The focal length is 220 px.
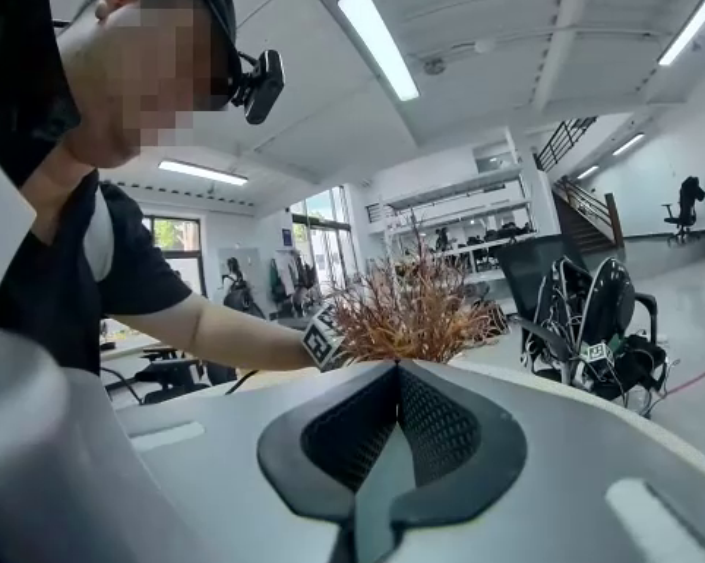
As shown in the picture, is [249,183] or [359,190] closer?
[249,183]

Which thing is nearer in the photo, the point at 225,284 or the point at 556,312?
the point at 556,312

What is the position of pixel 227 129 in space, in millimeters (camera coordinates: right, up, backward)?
(-1591, 1744, -2182)

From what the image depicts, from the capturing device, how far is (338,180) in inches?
147.07

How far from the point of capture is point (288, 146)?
2.82 meters

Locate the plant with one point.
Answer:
[410, 312]

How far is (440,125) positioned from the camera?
8.490 feet

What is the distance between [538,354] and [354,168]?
3719 millimetres

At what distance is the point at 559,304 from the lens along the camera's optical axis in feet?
2.04

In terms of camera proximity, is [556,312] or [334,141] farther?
[334,141]

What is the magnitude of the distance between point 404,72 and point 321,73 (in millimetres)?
844

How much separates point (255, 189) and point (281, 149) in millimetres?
1509

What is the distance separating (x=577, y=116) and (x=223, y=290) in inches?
254.73

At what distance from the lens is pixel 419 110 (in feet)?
7.36

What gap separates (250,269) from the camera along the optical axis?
4.36 meters

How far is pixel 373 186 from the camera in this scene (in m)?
5.33

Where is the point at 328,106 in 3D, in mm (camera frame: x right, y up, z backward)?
(-360, 1980, -2084)

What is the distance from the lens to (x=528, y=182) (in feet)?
6.83
